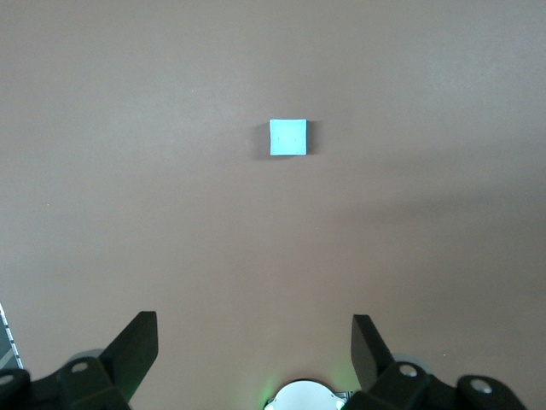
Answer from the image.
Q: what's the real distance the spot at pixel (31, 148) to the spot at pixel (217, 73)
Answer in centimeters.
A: Roughly 40.4 cm.
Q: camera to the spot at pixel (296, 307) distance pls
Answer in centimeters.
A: Roughly 68.8 cm.
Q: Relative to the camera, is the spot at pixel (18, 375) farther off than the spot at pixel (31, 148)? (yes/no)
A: No.
